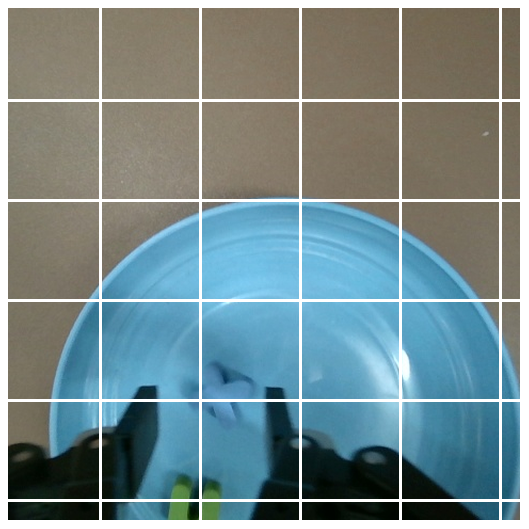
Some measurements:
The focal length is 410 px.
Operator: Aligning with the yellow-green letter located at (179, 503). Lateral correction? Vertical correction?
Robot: Left: 0.016 metres, down: 0.049 metres.
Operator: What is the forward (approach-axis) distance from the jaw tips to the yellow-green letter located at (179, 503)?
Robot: ~0.022 metres.
